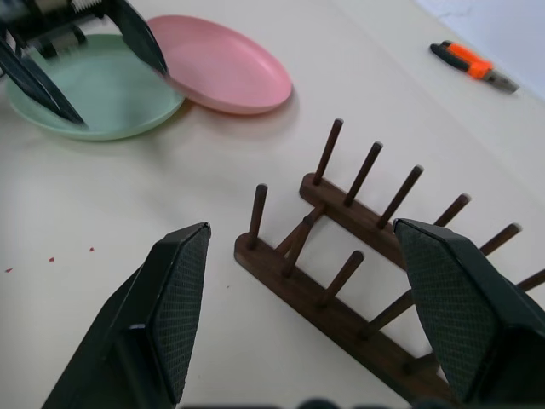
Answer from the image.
What's the depth of point column 407, row 84 in this frame? Tell me briefly. -> Depth: 50.8 centimetres.
Compute the depth of point column 323, row 310 in camera coordinates. Answer in a sentence. -> I'd say 26.1 centimetres.
what is distance of point column 104, row 136 to the camera
Answer in a sentence. -> I'd estimate 32.2 centimetres.
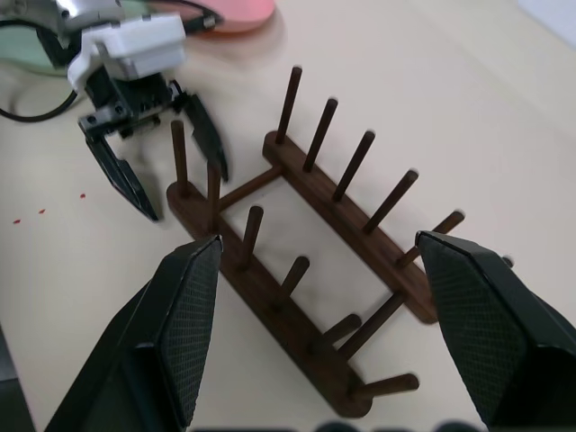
What's the depth of point column 34, row 415 in this frame? Tell me briefly. -> Depth: 20.4 centimetres.
Compute the depth of point column 507, row 21 in camera coordinates. Answer in a sentence. -> I'd say 54.4 centimetres.
what is distance of point column 44, row 40 to the camera
Answer in a sentence. -> I'd estimate 25.0 centimetres.
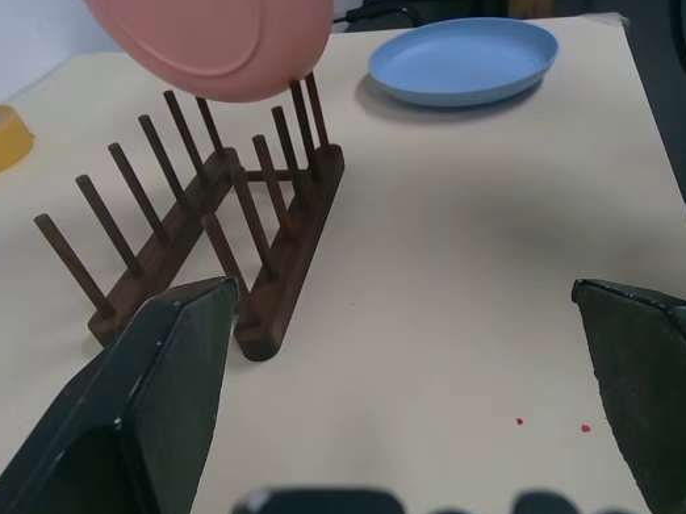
What's the depth of point column 456, row 82 in this frame? Tell me briefly. -> Depth: 49.1 centimetres.
Compute the depth of point column 72, row 63 in camera coordinates. Answer in a sentence. -> I'd say 73.9 centimetres.
what is distance of point column 465, row 484 to the camera
Answer in a sentence. -> I'd estimate 21.7 centimetres.
